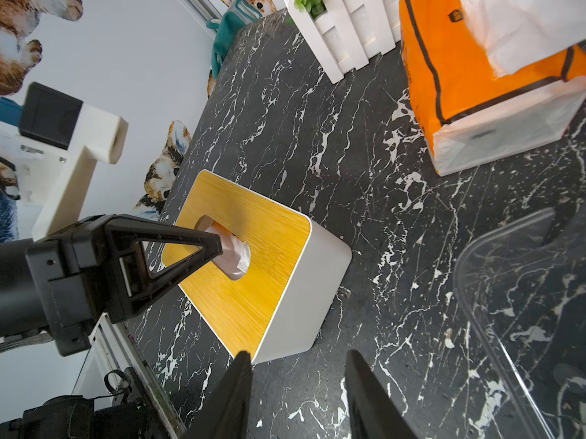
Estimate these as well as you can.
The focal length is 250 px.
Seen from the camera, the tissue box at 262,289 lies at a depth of 21.1 centimeters.
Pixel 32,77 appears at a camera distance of 45.8 centimeters.
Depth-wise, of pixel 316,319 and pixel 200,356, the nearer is pixel 316,319.
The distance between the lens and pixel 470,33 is 17.9 centimeters.
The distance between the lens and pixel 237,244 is 25.1 centimeters.
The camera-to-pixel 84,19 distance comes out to 49.1 centimeters.
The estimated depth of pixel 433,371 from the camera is 20.0 centimeters.
